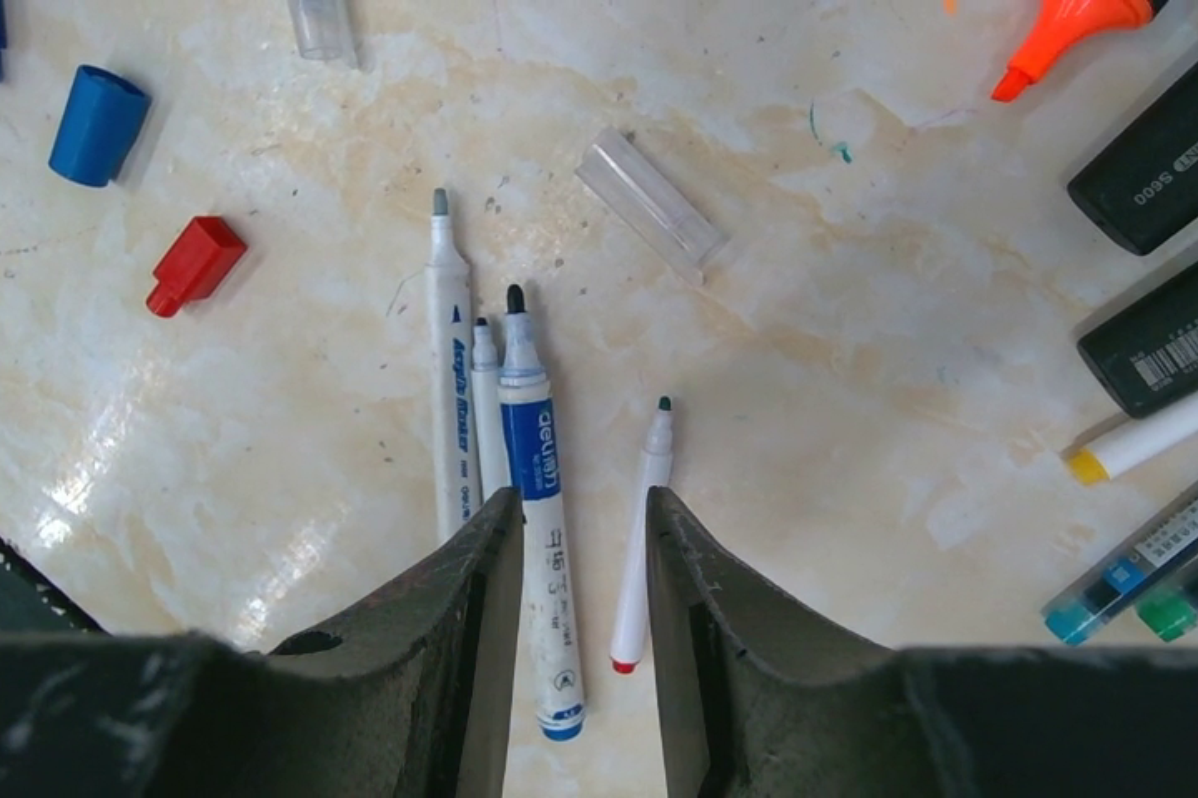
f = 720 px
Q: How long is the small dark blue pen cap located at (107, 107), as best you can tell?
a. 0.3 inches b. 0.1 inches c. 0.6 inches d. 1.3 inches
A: d
